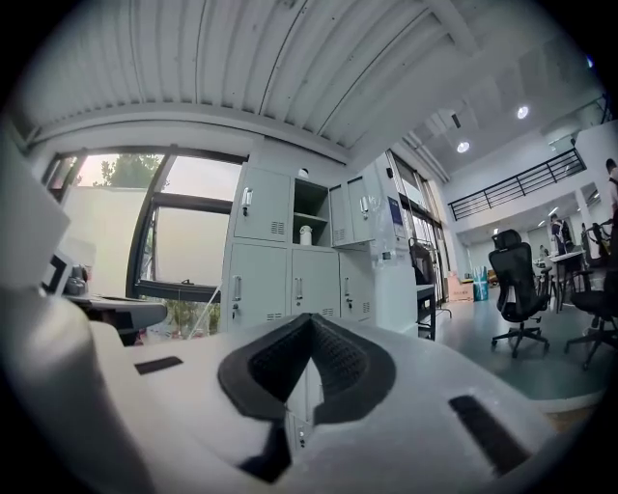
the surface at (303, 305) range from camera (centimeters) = 69.7
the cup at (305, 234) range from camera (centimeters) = 84.1
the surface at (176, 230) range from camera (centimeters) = 109.4
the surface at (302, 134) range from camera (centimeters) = 146.3
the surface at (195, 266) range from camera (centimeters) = 110.3
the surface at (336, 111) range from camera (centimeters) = 125.4
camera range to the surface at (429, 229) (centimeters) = 351.5
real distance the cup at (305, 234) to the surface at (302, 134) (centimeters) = 136.7
